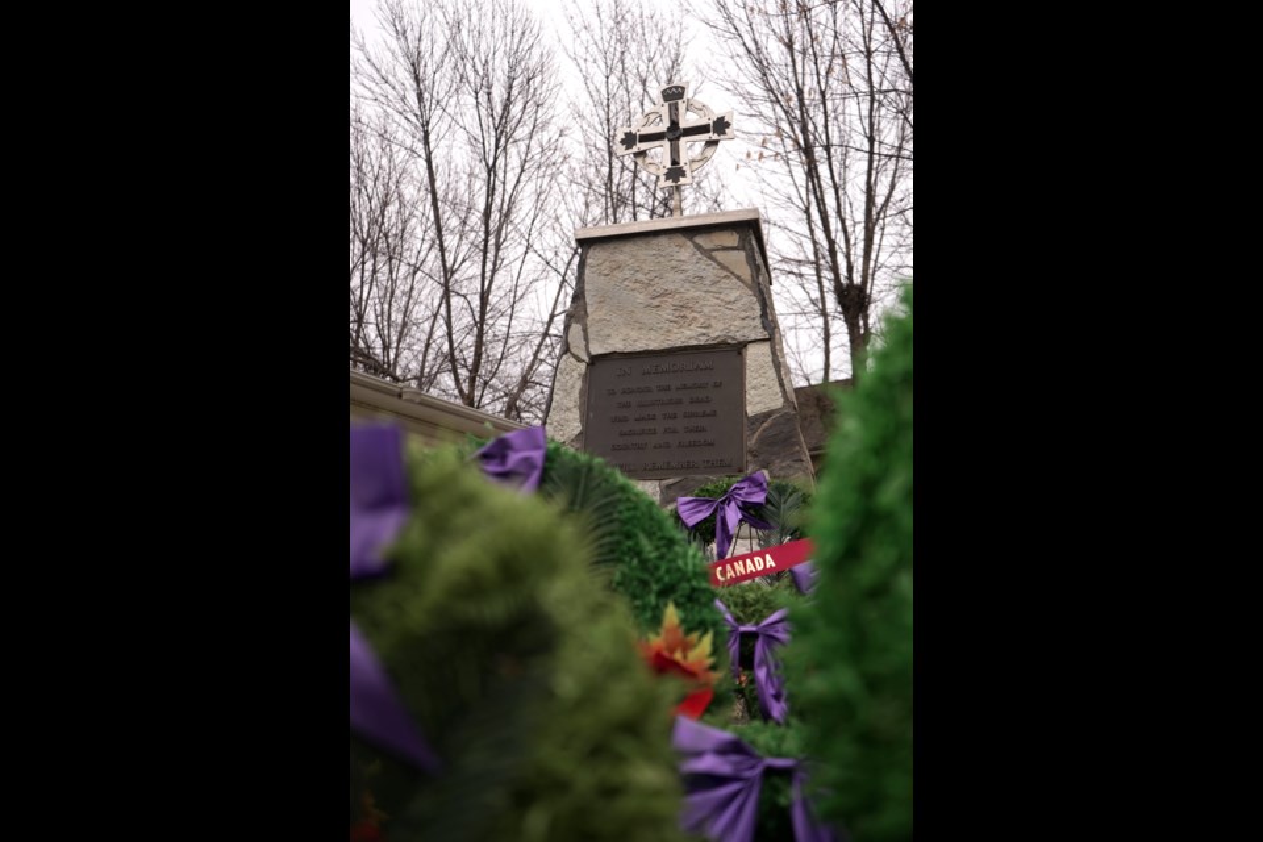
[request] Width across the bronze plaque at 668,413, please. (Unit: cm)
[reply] ~54.9 centimetres
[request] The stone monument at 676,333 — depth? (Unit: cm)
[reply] ~497.3 centimetres
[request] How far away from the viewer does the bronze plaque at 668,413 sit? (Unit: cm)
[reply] ~488.0 centimetres
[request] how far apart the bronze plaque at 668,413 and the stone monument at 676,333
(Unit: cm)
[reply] ~30.2 centimetres
